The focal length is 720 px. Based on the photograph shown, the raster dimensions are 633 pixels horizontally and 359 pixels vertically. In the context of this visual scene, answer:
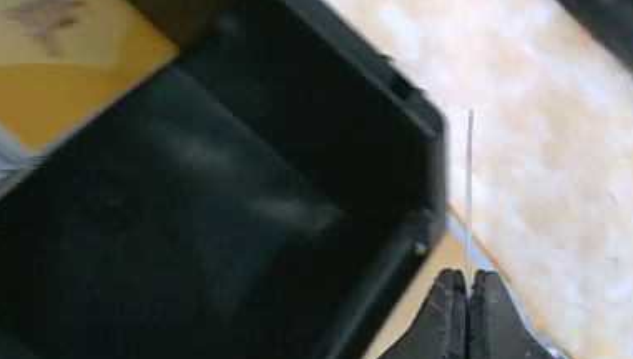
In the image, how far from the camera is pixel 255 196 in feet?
0.86

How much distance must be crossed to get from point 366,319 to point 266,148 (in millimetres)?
78

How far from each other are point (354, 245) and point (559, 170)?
12.3 centimetres

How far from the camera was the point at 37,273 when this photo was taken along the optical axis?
0.23 m

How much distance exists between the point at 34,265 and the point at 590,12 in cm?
26.6

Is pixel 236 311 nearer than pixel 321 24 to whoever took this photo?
No

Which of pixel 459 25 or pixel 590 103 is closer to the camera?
pixel 459 25

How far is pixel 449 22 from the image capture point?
0.32 metres

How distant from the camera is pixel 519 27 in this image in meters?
0.33

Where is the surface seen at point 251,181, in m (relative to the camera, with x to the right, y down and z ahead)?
(-0.021, 0.001, 0.263)

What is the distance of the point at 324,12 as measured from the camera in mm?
198

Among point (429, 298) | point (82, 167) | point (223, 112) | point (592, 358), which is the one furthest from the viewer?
point (592, 358)

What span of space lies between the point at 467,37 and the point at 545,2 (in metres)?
0.06

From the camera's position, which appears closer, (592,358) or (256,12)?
(256,12)

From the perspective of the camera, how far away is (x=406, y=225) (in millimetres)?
234

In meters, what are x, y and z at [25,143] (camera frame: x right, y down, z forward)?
(-0.063, -0.008, 0.176)

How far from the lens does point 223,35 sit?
0.23 m

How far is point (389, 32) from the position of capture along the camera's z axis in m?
0.30

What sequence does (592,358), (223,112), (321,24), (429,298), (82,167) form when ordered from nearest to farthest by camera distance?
1. (429,298)
2. (321,24)
3. (82,167)
4. (223,112)
5. (592,358)

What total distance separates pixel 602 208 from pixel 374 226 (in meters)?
0.14

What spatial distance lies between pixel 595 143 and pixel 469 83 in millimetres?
79

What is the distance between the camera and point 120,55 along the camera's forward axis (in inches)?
8.69

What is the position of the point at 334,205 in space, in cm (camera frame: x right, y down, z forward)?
(0.8, 1.0, 27.4)
